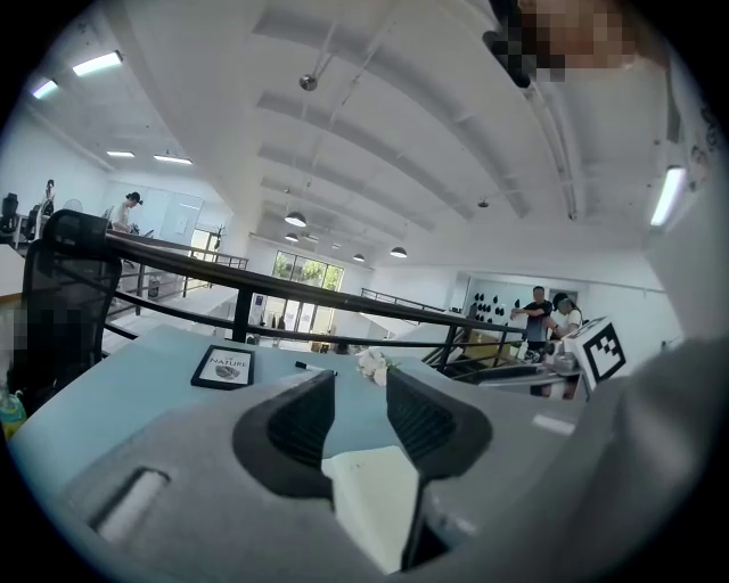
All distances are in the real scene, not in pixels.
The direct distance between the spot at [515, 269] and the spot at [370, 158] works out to 409.0 cm.
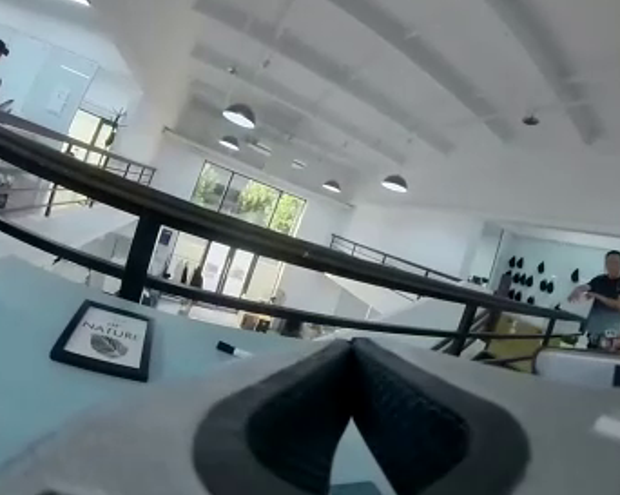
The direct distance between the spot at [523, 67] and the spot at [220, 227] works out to 386.0 cm.
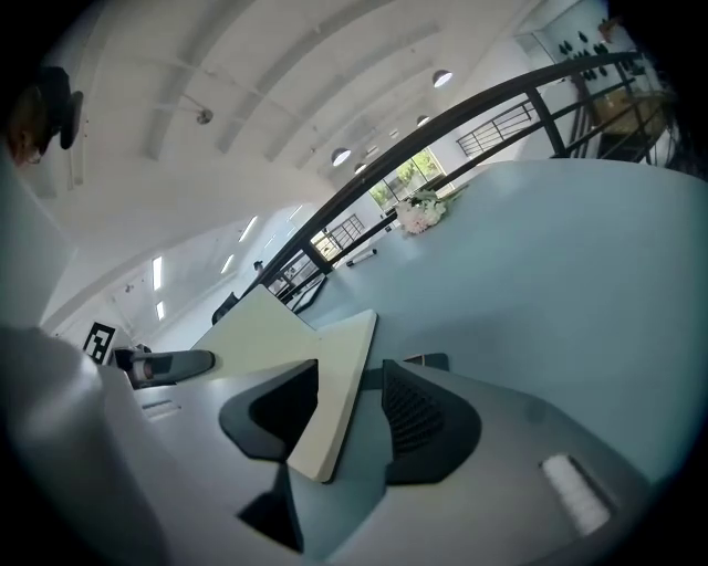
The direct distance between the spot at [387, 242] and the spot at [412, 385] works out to 48.3 cm.
